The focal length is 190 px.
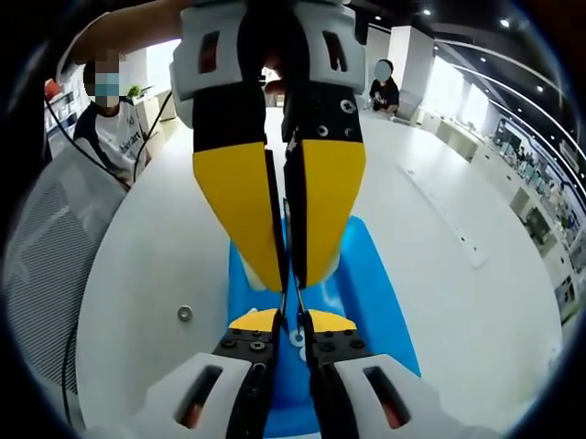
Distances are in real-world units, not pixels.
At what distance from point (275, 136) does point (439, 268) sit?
435 mm

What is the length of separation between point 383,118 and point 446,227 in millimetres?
1854

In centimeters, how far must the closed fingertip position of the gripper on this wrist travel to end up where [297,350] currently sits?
4.7

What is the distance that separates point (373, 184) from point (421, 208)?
0.101 m

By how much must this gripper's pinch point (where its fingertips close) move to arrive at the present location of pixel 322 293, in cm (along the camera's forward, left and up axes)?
(5.2, -2.3, -0.6)

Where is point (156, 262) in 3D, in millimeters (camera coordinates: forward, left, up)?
(181, 162, -46)

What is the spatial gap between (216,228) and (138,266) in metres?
0.115

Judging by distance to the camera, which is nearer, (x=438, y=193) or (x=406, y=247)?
(x=406, y=247)

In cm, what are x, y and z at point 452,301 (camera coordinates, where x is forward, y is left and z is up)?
(17.0, -20.1, -9.9)

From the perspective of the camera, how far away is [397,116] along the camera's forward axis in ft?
5.543

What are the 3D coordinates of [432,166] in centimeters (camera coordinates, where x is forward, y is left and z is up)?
(43.7, -39.6, 16.3)

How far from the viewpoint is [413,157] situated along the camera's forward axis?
453 mm

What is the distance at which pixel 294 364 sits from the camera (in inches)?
5.07

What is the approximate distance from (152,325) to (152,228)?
0.449 ft

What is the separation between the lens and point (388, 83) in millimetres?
1465

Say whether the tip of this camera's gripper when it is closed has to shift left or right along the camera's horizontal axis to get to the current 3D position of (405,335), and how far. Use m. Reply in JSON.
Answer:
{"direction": "right", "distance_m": 0.075}

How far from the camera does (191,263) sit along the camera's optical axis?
18.8cm

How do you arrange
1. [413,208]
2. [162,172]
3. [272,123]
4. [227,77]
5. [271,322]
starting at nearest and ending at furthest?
1. [227,77]
2. [271,322]
3. [413,208]
4. [162,172]
5. [272,123]

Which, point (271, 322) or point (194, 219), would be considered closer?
point (271, 322)

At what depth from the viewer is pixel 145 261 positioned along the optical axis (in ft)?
0.590

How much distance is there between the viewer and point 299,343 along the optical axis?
142 millimetres

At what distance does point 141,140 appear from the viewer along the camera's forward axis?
2.044 ft

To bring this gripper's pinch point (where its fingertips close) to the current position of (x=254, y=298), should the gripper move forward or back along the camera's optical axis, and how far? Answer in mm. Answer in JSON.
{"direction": "forward", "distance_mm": 39}

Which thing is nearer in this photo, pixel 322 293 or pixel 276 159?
pixel 322 293

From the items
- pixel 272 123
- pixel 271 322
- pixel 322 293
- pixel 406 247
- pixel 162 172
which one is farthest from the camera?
pixel 272 123

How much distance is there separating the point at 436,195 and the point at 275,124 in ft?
1.502

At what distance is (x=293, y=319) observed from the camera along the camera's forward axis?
0.157 meters
